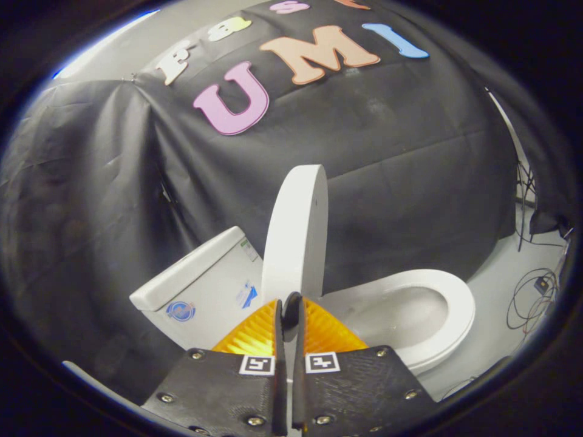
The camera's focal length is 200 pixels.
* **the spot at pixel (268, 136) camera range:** 674 mm
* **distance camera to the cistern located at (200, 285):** 322 mm
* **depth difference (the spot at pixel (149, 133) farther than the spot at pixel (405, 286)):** 281 mm
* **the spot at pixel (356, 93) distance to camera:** 515 mm
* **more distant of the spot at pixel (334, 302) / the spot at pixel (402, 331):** The spot at pixel (334, 302)
